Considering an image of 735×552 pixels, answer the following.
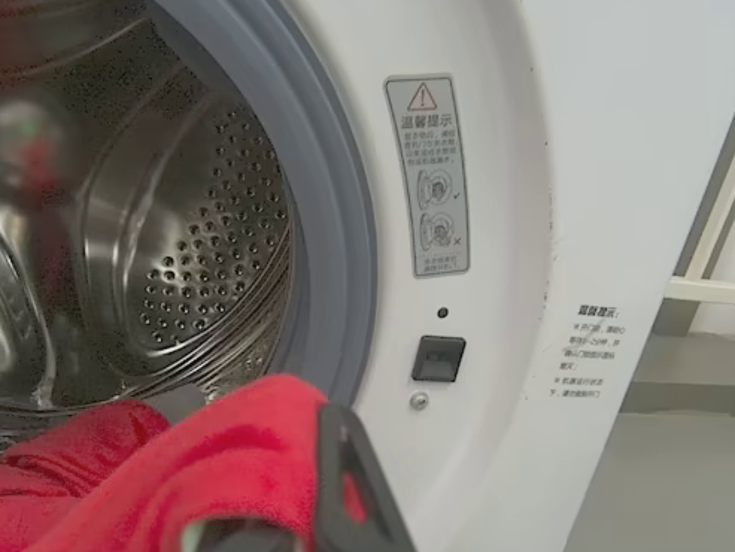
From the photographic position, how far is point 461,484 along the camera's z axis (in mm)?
334

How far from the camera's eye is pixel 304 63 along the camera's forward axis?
0.803 ft

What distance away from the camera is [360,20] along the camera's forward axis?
24.7 centimetres

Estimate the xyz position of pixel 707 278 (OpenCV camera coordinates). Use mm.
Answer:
(687, 5, 1497)

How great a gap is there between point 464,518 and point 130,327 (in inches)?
15.02

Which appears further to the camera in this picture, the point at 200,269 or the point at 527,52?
the point at 200,269

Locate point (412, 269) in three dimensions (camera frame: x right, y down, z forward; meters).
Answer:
(0.018, -0.003, 0.293)

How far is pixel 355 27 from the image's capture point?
24.7cm

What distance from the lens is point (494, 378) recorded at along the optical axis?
322 mm

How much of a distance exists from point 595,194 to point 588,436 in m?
0.117

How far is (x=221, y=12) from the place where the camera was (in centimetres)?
22.9

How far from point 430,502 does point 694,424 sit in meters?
1.105

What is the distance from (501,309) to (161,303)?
0.381 m

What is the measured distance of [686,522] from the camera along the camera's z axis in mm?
1007

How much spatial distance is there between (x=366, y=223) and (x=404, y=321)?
0.161ft

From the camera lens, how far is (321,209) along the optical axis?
269mm

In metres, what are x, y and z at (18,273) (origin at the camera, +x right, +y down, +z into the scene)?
(-0.286, -0.002, 0.579)

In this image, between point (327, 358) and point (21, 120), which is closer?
point (327, 358)

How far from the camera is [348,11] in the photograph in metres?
0.244

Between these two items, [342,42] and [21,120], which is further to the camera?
[21,120]

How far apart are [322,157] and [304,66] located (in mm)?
33
